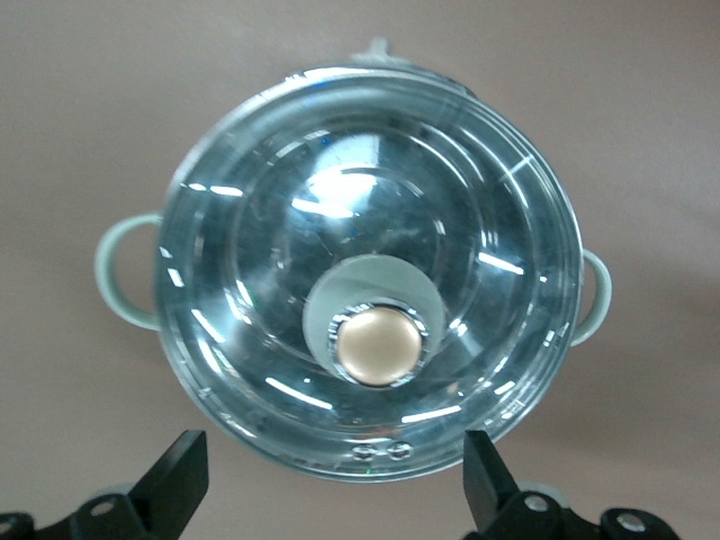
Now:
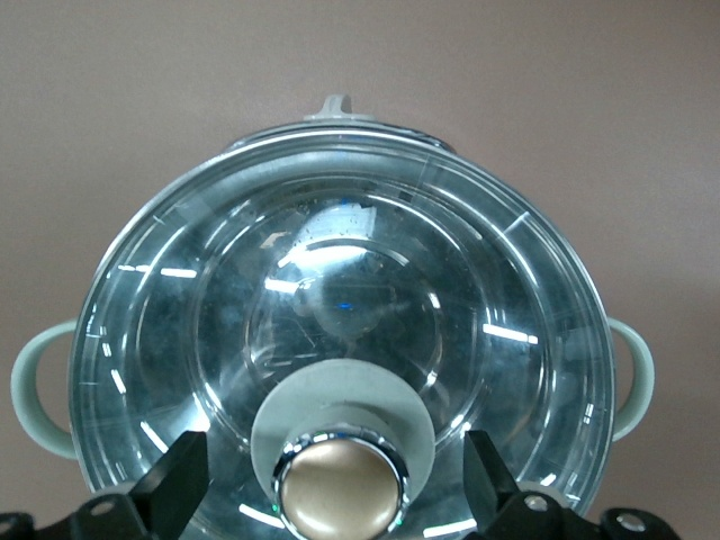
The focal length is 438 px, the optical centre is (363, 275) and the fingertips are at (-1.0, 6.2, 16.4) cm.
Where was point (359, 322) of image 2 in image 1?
[374, 241]
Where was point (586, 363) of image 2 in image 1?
[559, 294]
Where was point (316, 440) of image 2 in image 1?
[363, 309]
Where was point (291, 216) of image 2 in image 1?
[325, 144]
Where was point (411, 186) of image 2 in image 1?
[433, 125]
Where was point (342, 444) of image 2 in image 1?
[381, 312]
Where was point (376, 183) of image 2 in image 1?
[400, 121]
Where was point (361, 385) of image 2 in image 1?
[393, 273]
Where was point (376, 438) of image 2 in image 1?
[407, 307]
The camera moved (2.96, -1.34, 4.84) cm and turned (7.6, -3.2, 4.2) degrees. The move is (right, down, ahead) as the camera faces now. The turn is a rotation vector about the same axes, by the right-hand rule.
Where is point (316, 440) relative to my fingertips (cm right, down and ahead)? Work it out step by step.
Same point in image 1: (363, 309)
Lens distortion: small
With the camera's turn undone = (363, 309) rotated by (-7.6, 3.2, -4.2) degrees = (392, 367)
Shift in x = 392 − 316 = 76 px
Pixels from centre = 392 − 363 = 29 px
Depth = (focal length × move right − pixels from centre × move ahead) / shift = (438 × 2.96 − 29 × 4.84) / 76 = (1296.48 − 140.36) / 76 = 1156.12 / 76 = 15.2 cm
Right of the camera = (x − centre x) × depth / focal length = (316 − 363) × 15.2 / 438 = -1.6 cm
Down from the camera = (y − centre y) × depth / focal length = (440 − 275) × 15.2 / 438 = 5.7 cm
Offset = (right, down, depth) − fingertips = (-1.6, 5.7, 15.2) − (-1.0, 6.2, 16.4) = (-0.6, -0.5, -1.2) cm
If I closed now, would that point be between the fingertips? yes
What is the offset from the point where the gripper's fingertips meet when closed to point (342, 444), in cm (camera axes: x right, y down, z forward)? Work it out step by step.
Same point in image 1: (381, 312)
Lens distortion: small
With the camera's turn undone = (381, 312) rotated by (-7.6, 3.2, -4.2) degrees = (411, 369)
Shift in y = 369 − 444 = -75 px
Pixels from centre = 369 − 275 = 94 px
Depth = (focal length × move down − pixels from centre × move ahead) / shift = (438 × (-1.34) − 94 × 4.84) / (-75) = (-586.92 − 454.96) / (-75) = -1041.88 / (-75) = 13.9 cm
Right of the camera = (x − centre x) × depth / focal length = (342 − 363) × 13.9 / 438 = -0.7 cm
Down from the camera = (y − centre y) × depth / focal length = (444 − 275) × 13.9 / 438 = 5.4 cm
Offset = (right, down, depth) − fingertips = (-0.7, 5.4, 13.9) − (-1.0, 6.2, 16.4) = (0.3, -0.8, -2.5) cm
If I closed now, would that point be between the fingertips? maybe
